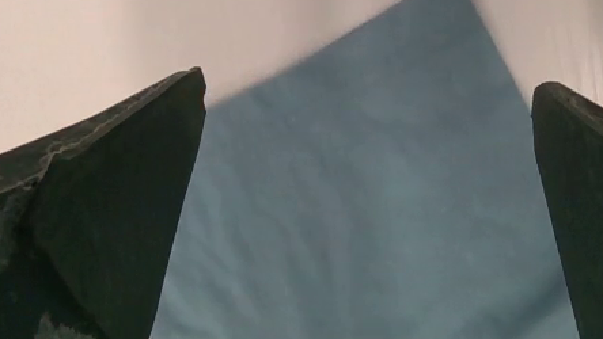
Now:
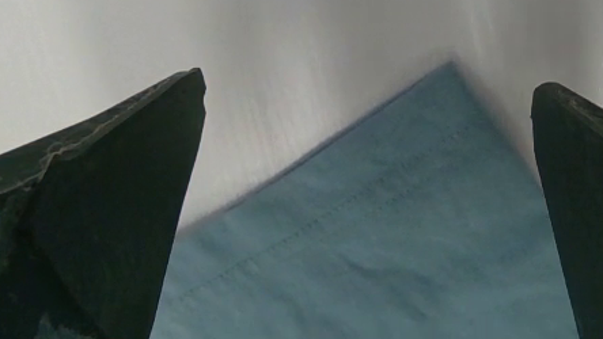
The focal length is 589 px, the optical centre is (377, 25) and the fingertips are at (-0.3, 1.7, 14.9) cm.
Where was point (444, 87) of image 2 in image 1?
out of view
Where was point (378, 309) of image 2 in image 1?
[381, 151]
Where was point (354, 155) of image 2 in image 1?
[379, 33]
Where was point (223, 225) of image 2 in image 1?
[276, 84]
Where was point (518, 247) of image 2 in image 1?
[491, 106]
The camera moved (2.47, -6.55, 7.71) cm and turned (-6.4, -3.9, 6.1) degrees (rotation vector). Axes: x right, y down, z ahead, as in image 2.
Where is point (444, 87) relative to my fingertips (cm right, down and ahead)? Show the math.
Same point in image 1: out of view, so can't triangulate
Depth: about 16.8 cm
Right of the camera = (x - centre x) * depth / focal length = (444 - 377) * 16.8 / 589 = 1.9 cm
Down from the camera = (y - centre y) * depth / focal length = (87 - 25) * 16.8 / 589 = 1.8 cm
Offset = (right, down, depth) - fingertips = (1.9, 1.8, 16.8) - (-0.3, 1.7, 14.9) = (2.2, 0.1, 1.9) cm
Would closing now pinch that exact spot? maybe
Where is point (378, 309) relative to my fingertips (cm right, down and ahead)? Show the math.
Same point in image 1: (381, 151)
Lens distortion: small
Corrected for the turn = (381, 151) rotated by (6.4, 3.9, -6.1) degrees = (430, 81)
Shift in y = 81 - 309 = -228 px
Pixels from centre = 81 - 25 = 56 px
Depth = (focal length * move down - pixels from centre * move ahead) / shift = (589 * (-6.55) - 56 * 7.71) / (-228) = (-3857.95 - 431.76) / (-228) = -4289.71 / (-228) = 18.8 cm
Right of the camera = (x - centre x) * depth / focal length = (378 - 377) * 18.8 / 589 = 0.0 cm
Down from the camera = (y - centre y) * depth / focal length = (309 - 25) * 18.8 / 589 = 9.1 cm
Offset = (right, down, depth) - fingertips = (0.0, 9.1, 18.8) - (-0.3, 1.7, 14.9) = (0.3, 7.4, 3.9) cm
Would closing now pinch that exact spot? no
